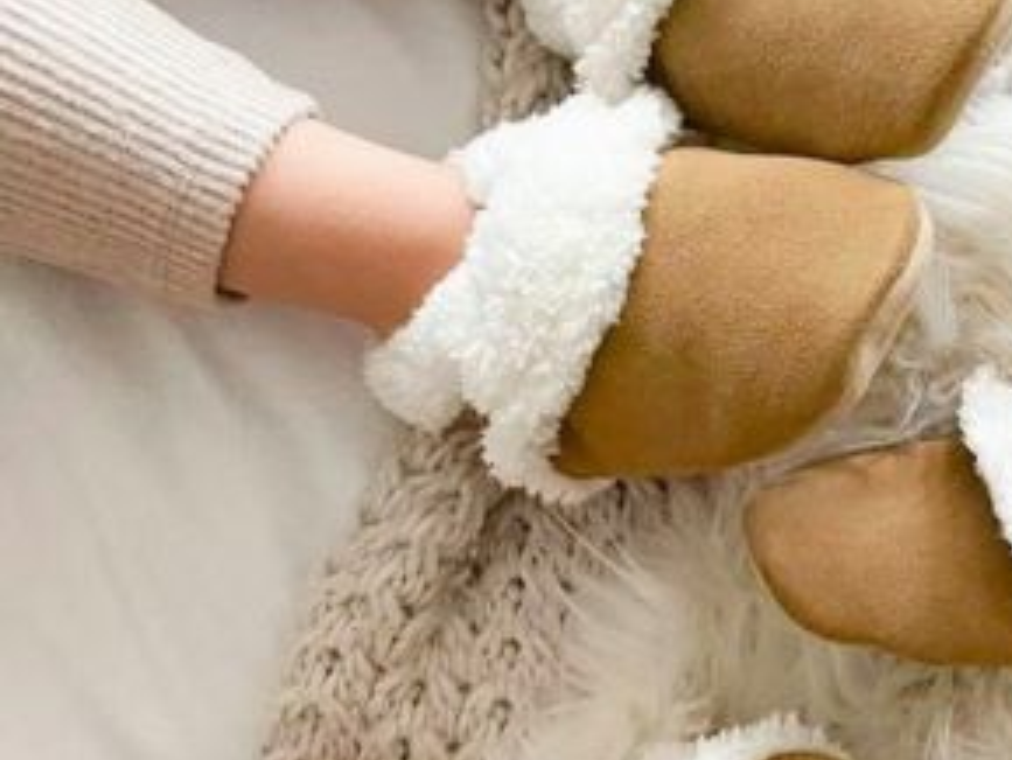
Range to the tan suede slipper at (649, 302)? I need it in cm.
about 102.1 cm
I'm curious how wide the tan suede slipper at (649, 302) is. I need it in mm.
about 95 mm
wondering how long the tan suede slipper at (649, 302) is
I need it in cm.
about 14.5 cm
